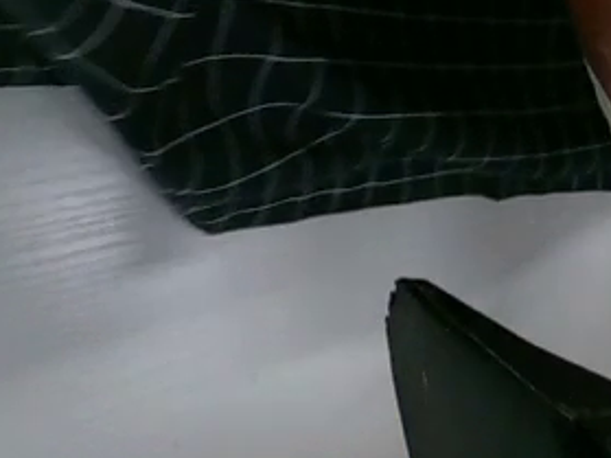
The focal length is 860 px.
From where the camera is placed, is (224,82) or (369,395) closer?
(224,82)

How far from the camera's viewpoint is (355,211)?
30.2 centimetres

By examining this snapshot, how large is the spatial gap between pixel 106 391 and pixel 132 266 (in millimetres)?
41

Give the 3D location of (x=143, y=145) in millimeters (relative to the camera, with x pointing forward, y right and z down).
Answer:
(238, -46, -23)

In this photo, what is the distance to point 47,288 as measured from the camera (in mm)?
240

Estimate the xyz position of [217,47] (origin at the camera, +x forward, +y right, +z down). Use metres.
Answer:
(0.238, -0.025, -0.051)

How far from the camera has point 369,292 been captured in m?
0.323

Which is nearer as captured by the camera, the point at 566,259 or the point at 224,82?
the point at 224,82

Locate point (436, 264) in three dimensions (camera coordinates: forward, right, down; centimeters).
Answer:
(34.1, 4.9, 1.3)

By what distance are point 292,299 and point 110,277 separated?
2.84 inches

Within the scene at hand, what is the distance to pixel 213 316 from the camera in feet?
0.922

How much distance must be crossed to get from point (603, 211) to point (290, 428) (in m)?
0.176

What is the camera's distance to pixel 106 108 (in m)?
0.226

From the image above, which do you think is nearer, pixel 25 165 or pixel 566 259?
pixel 25 165

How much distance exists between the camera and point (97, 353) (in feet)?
0.845

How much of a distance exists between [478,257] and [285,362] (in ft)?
0.313

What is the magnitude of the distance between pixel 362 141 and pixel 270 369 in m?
0.087

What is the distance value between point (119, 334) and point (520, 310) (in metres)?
0.192

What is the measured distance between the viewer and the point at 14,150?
0.220 meters

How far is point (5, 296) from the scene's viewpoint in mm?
233

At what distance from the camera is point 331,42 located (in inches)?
10.39
